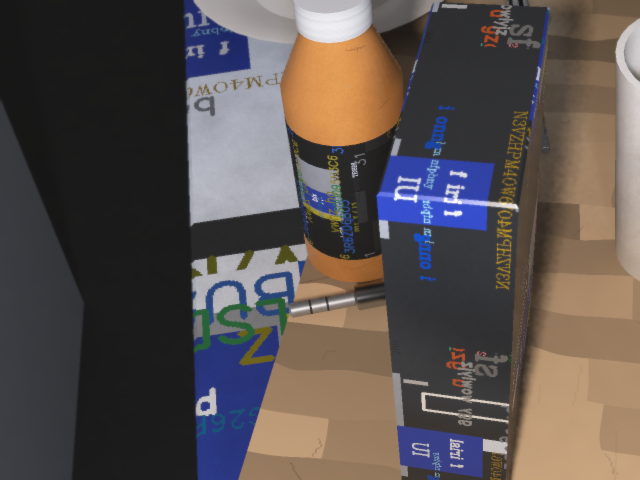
dist the bottle @ (x=340, y=132) to the box @ (x=463, y=237) - 0.140 m
depth to the bottle @ (x=340, y=132) - 0.407 m
depth to point (x=474, y=373) - 0.320 m
